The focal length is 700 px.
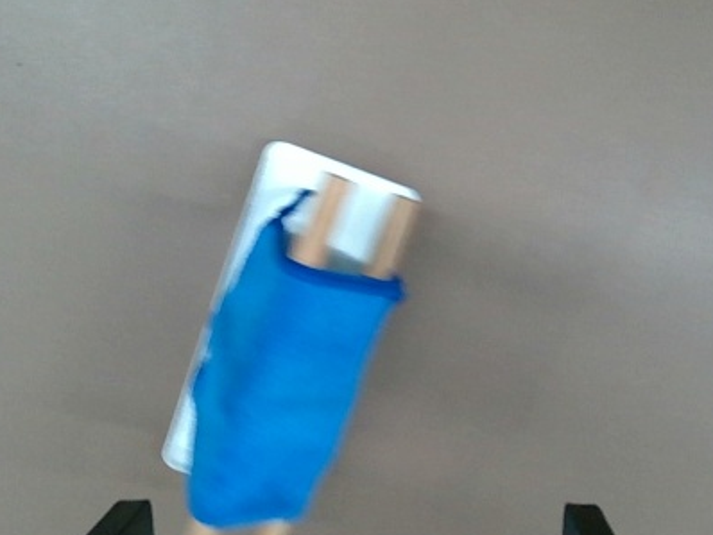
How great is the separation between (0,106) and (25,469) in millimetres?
245

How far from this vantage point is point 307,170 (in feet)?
1.53

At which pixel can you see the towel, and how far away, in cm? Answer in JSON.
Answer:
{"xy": [278, 392], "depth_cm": 35.9}

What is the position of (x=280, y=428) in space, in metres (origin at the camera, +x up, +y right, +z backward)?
(-0.085, -0.039, -0.365)

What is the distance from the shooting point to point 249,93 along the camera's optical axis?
18.13 inches

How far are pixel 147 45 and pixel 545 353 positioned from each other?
1.153 ft

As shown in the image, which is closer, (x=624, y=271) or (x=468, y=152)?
(x=468, y=152)

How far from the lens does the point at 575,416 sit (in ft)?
1.76

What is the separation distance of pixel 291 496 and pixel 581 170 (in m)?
0.30

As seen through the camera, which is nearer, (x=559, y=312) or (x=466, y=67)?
(x=466, y=67)

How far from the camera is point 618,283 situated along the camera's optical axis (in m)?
0.52

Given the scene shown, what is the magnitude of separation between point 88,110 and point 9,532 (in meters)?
0.30

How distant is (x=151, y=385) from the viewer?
0.49 metres

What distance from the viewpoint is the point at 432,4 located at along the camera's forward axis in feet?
1.52

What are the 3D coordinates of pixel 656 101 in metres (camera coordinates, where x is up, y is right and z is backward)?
(0.122, 0.219, -0.494)

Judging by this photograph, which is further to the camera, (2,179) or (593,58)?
(593,58)

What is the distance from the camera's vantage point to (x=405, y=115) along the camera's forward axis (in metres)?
0.47

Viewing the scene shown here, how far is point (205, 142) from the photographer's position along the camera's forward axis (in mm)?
463
